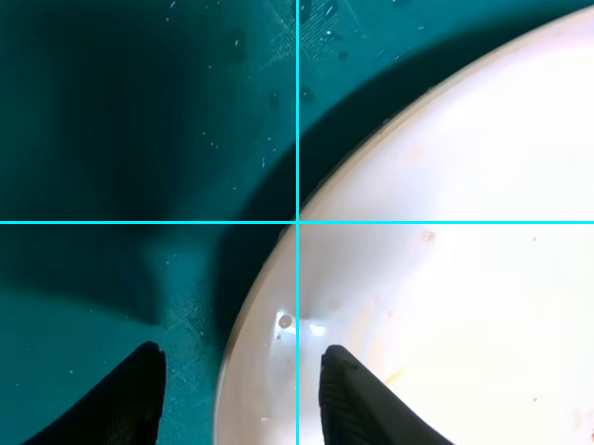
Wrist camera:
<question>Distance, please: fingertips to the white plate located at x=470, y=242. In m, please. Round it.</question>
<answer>0.06m</answer>
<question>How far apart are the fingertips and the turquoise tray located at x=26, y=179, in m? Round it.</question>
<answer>0.06m</answer>
